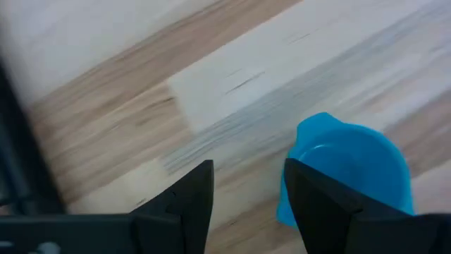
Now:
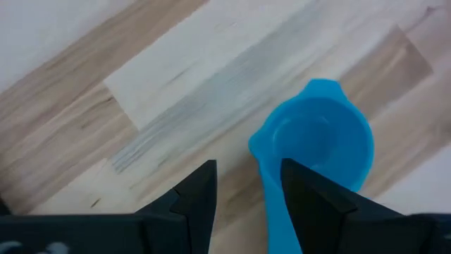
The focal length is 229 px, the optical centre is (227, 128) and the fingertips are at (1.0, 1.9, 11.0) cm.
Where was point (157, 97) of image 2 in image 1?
[216, 104]
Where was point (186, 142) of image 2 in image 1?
[240, 154]
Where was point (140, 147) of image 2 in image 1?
[194, 152]
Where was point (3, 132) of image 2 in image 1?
[67, 117]
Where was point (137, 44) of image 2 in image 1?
[203, 48]
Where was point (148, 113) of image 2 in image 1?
[205, 119]
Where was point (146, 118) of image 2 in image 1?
[203, 124]
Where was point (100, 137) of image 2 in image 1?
[155, 136]
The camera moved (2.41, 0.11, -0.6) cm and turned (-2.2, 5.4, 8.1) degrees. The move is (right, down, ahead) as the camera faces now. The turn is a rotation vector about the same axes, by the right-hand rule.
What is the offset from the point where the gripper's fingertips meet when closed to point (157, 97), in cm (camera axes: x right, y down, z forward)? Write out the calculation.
Match in image 1: (216, 104)
Lens distortion: small
With the camera's turn undone = (216, 104) rotated by (2.2, -5.4, -8.1) degrees = (190, 98)
Shift in x = 190 - 157 = 33 px
Pixels from centre = 190 - 227 = -37 px
Depth = (focal length × move right - pixels from centre × move ahead) / shift = (229 × 2.41 - (-37) × (-0.6)) / 33 = (551.89 - 22.2) / 33 = 529.69 / 33 = 16.1 cm
Right of the camera = (x - centre x) × depth / focal length = (157 - 227) × 16.1 / 229 = -4.9 cm
Down from the camera = (y - centre y) × depth / focal length = (97 - 128) × 16.1 / 229 = -2.2 cm
Offset = (right, down, depth) - fingertips = (-4.9, -2.2, 16.1) - (1.0, 1.9, 11.0) = (-5.9, -4.1, 5.1) cm
Between the fingers? no
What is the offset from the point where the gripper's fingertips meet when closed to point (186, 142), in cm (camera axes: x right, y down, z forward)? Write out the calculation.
Match in image 1: (240, 154)
Lens distortion: small
With the camera's turn undone = (240, 154) rotated by (2.2, -5.4, -8.1) degrees = (221, 145)
Shift in x = 221 - 186 = 35 px
Pixels from centre = 221 - 227 = -6 px
Depth = (focal length × move right - pixels from centre × move ahead) / shift = (229 × 2.41 - (-6) × (-0.6)) / 35 = (551.89 - 3.6) / 35 = 548.29 / 35 = 15.7 cm
Right of the camera = (x - centre x) × depth / focal length = (186 - 227) × 15.7 / 229 = -2.8 cm
Down from the camera = (y - centre y) × depth / focal length = (142 - 128) × 15.7 / 229 = 1.0 cm
Offset = (right, down, depth) - fingertips = (-2.8, 1.0, 15.7) - (1.0, 1.9, 11.0) = (-3.8, -0.9, 4.7) cm
Between the fingers? no
